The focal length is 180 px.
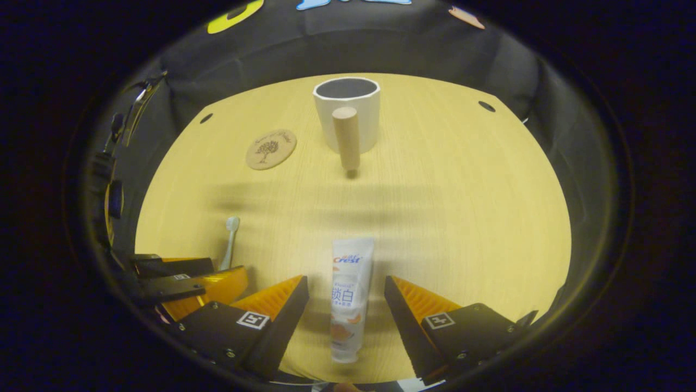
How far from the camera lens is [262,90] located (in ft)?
1.24

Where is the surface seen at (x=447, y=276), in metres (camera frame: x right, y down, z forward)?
(0.106, 0.092, 0.150)

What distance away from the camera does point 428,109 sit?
0.27 m

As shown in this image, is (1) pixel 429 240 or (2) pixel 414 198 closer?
(1) pixel 429 240

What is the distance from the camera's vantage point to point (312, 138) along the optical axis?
25.2cm

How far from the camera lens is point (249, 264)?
0.574 ft

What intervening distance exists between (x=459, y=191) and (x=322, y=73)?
0.57 metres

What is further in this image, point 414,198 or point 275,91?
point 275,91

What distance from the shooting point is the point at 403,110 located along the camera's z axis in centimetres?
26.7

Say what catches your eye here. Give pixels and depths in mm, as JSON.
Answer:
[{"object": "cup", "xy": [348, 111], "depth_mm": 130}, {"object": "toothpaste", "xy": [348, 296], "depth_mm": 129}]

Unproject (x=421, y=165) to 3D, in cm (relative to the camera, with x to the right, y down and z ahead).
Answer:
(9.5, -5.3, 21.2)

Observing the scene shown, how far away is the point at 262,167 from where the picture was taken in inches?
9.13

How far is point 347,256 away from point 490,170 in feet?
0.82

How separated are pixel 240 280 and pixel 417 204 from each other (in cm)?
21.7

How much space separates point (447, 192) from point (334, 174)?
0.15m

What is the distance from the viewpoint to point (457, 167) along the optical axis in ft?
0.68

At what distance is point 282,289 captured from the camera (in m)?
0.11

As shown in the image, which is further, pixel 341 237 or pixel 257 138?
pixel 257 138
